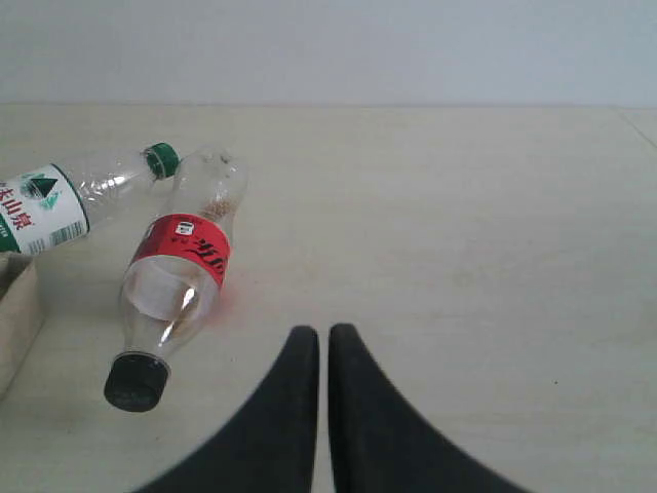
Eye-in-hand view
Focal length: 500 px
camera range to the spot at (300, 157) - 55.3 cm
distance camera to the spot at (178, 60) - 63.0 cm
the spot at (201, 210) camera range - 38.5 cm
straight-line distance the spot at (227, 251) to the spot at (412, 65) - 38.6 cm
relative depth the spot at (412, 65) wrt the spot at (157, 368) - 34.6 cm
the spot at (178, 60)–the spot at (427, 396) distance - 50.8 cm
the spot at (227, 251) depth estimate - 37.0 cm
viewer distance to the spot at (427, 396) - 31.2 cm
